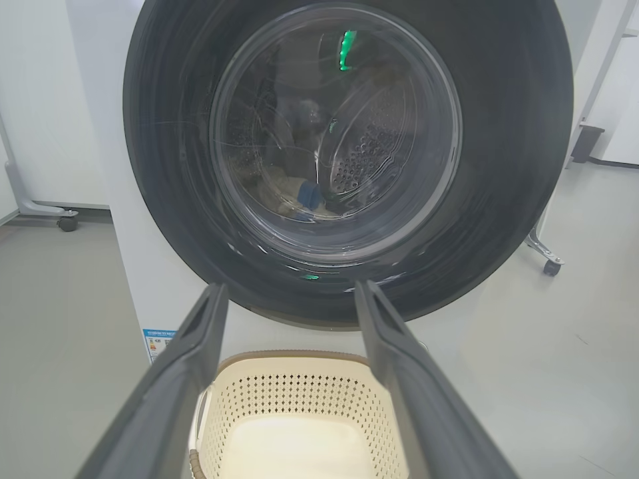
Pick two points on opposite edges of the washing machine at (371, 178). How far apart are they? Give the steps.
Actual span ≈ 53.4 cm
Edge pixels: (104, 178), (557, 178)
Span in pixels = 557 - 104 = 453 px
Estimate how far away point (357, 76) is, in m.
0.40
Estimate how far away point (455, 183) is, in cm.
41.5
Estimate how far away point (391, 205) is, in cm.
47.9
